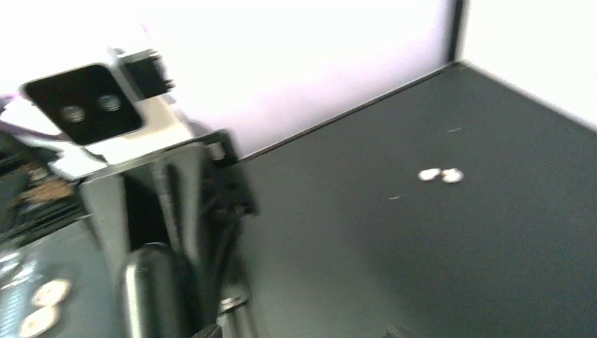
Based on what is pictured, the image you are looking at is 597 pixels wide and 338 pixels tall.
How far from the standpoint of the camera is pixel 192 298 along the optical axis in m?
0.14

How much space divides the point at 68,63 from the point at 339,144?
0.62 m

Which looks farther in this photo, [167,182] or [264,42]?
[264,42]

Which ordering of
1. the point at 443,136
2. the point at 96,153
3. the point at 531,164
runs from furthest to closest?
the point at 443,136 > the point at 531,164 > the point at 96,153

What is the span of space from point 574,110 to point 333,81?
50.7 centimetres

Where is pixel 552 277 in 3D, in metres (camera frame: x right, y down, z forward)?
(0.371, 0.154, 0.433)

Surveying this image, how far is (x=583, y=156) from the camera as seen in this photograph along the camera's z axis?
21.65 inches

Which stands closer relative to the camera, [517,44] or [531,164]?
[531,164]

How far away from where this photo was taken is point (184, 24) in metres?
0.57

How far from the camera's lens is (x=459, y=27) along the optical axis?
790mm

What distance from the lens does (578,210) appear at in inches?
19.14

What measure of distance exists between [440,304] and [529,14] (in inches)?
23.70

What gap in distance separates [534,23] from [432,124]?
10.74 inches

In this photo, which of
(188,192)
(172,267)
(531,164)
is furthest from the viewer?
(531,164)

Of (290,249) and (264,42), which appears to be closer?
(290,249)

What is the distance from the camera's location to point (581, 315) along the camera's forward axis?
397 millimetres

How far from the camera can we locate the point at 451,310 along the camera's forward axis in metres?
0.43

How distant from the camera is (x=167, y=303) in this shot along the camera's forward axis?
127mm

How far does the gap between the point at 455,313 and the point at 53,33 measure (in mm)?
776

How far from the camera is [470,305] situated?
434 millimetres

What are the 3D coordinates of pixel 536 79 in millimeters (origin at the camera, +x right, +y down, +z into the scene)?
(528, -197, 659)

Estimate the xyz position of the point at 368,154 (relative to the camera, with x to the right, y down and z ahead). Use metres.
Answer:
(0.163, -0.034, 0.676)

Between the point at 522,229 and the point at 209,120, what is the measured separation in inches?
25.46
